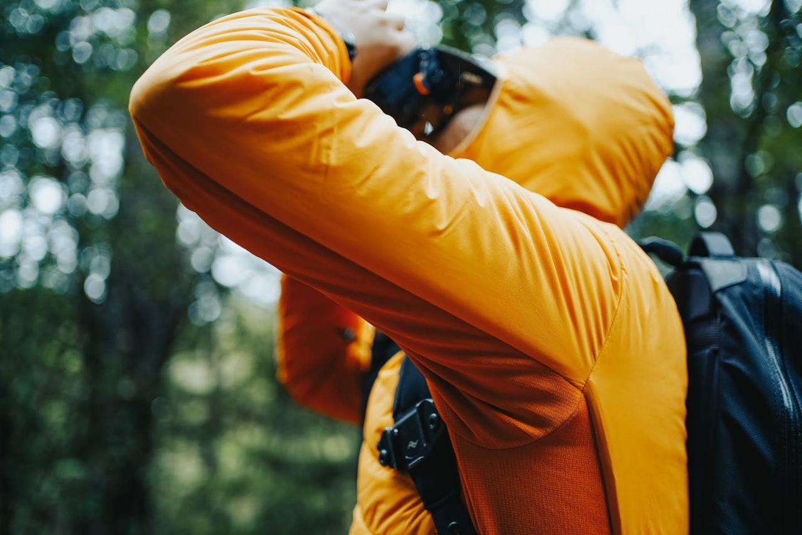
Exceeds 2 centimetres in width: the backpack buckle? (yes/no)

Yes

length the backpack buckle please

6.9 centimetres

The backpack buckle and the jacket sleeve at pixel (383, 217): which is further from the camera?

The backpack buckle

